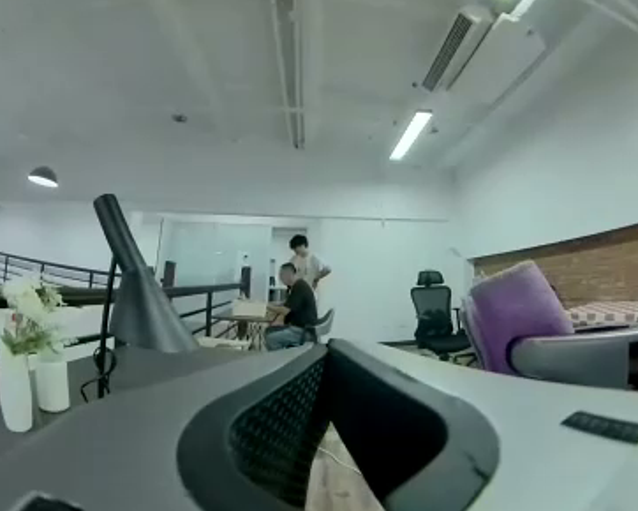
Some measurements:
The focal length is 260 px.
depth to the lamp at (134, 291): 39cm
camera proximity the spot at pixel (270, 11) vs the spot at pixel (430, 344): the spot at pixel (270, 11)
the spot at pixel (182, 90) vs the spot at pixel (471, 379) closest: the spot at pixel (471, 379)
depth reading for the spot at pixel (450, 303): 296cm
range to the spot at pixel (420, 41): 199cm
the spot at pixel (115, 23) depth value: 169cm
